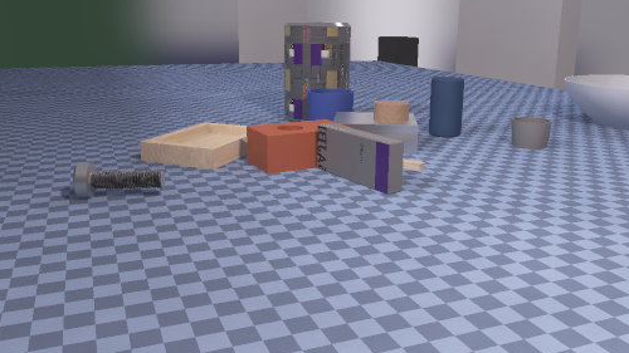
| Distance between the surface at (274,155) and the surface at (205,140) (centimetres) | 10.4 cm |
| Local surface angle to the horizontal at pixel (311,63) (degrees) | 90 deg |
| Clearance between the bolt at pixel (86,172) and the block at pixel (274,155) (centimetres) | 8.2 cm |
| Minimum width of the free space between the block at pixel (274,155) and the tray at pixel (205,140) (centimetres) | 1.2 cm |
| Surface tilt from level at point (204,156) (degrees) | 90 deg |
